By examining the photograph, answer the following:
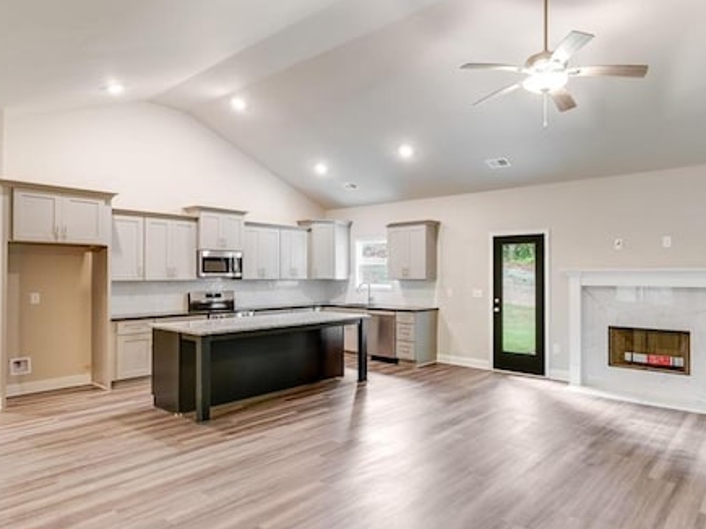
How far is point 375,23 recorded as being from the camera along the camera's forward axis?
419cm

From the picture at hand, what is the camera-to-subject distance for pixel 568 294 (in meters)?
6.13

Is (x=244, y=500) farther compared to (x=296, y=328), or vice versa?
(x=296, y=328)

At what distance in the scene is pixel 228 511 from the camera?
2.94m

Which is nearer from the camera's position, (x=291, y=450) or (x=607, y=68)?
(x=607, y=68)

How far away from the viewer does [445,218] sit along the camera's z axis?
762 centimetres

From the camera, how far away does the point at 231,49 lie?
442cm

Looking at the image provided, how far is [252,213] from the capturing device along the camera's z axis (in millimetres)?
8217

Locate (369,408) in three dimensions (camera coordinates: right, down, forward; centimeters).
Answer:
(19, 152, 507)

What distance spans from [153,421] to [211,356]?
775 mm

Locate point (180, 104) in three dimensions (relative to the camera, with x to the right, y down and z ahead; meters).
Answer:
(-2.40, -2.27, 7.05)

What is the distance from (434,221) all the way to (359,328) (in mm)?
2370

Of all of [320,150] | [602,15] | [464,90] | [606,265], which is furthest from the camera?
[320,150]

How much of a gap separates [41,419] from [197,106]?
4385 millimetres

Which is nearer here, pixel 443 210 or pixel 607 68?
pixel 607 68

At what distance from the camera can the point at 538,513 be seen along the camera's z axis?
278 cm

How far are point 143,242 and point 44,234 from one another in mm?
1229

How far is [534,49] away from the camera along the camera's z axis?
160 inches

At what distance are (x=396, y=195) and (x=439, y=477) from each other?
5.43m

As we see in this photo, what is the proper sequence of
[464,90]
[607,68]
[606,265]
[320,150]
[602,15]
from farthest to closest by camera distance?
[320,150] > [606,265] > [464,90] > [602,15] > [607,68]

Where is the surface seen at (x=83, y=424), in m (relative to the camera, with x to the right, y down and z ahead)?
(-2.48, 1.49, 4.72)

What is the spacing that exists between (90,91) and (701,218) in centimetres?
681

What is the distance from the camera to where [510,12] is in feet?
12.3
